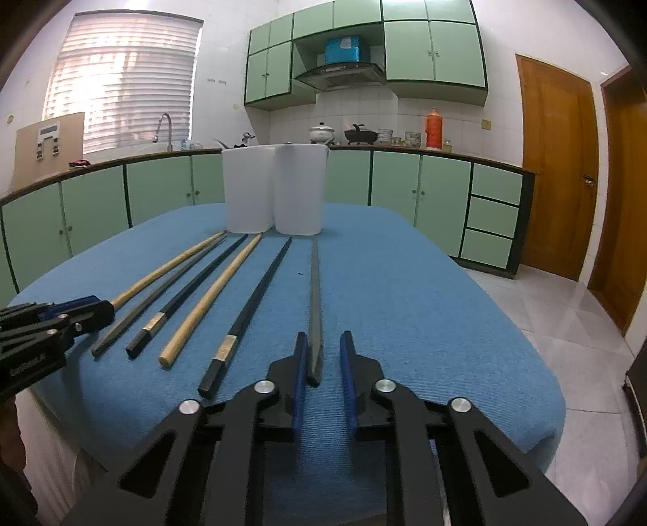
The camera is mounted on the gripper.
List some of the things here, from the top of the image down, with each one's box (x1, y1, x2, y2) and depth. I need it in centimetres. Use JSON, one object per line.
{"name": "range hood", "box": [295, 62, 387, 91], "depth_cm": 169.2}
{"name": "orange thermos", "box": [425, 108, 442, 149], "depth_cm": 137.6}
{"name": "white pot", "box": [309, 122, 335, 145], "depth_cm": 197.2}
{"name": "white plastic container", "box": [274, 144, 329, 235], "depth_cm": 29.5}
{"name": "white plastic container", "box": [222, 146, 277, 233], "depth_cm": 30.0}
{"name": "light wooden chopstick", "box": [111, 230, 226, 311], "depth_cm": 14.7}
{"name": "light wooden chopstick", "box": [159, 233, 262, 367], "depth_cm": 10.9}
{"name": "black chopstick", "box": [126, 234, 247, 359], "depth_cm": 10.6}
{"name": "black chopstick", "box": [198, 237, 292, 399], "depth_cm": 9.8}
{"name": "black chopstick", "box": [307, 238, 324, 387], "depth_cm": 11.1}

